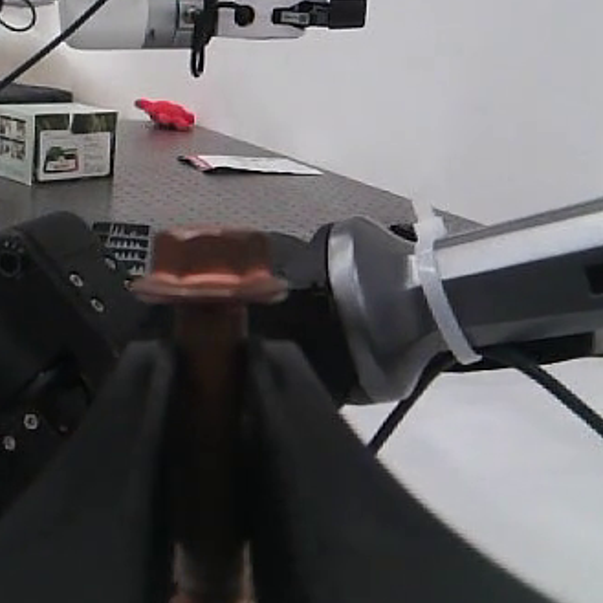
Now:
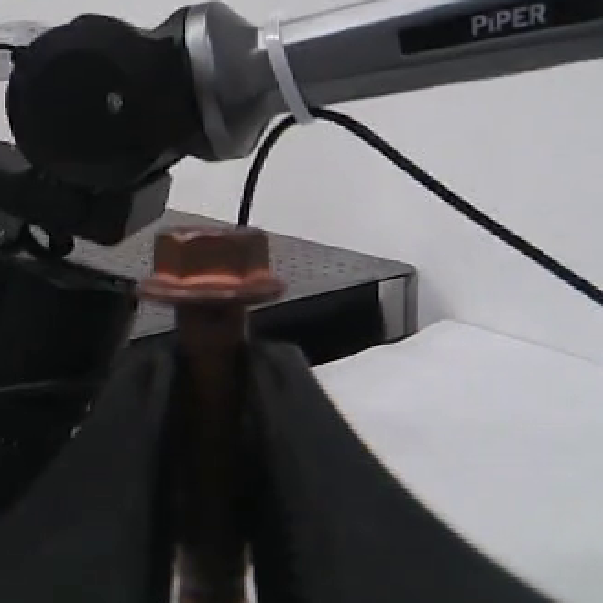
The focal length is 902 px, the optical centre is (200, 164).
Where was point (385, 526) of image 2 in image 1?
on the gripper
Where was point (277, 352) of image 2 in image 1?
on the gripper
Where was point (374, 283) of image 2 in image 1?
hidden
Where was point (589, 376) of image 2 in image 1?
out of view
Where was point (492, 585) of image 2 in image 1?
on the gripper
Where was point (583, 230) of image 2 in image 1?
out of view
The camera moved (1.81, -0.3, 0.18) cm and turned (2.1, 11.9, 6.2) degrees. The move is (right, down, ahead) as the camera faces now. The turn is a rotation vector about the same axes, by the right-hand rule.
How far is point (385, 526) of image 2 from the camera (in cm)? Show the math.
Same point in image 1: it moves with the camera, so can't triangulate
Estimated depth: about 7.5 cm
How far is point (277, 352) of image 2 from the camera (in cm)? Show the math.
Same point in image 1: it moves with the camera, so can't triangulate
Estimated depth: about 11.2 cm
